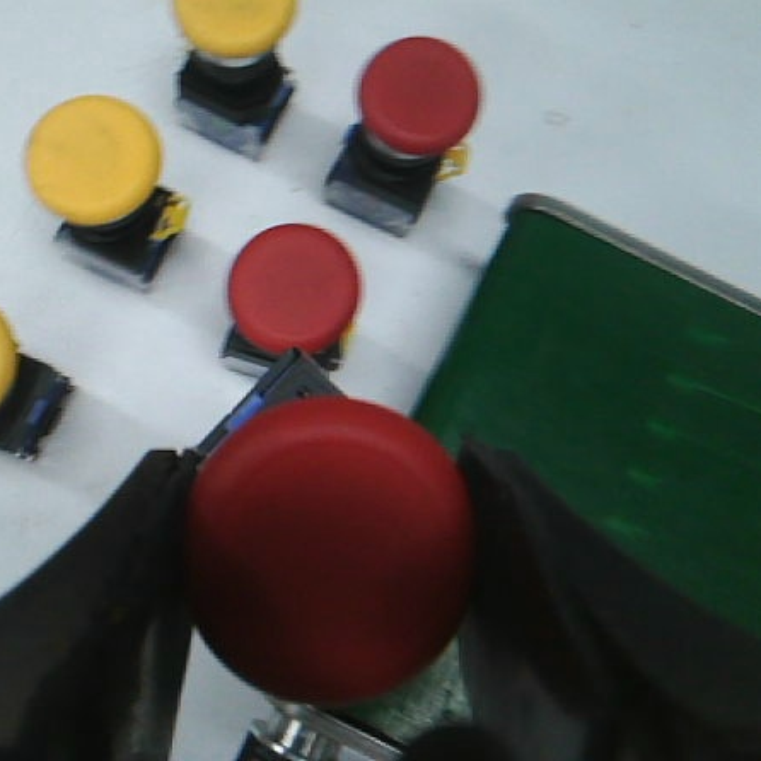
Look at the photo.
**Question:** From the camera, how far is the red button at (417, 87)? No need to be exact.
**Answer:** around 25 centimetres

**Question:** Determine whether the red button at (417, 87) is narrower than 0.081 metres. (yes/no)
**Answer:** yes

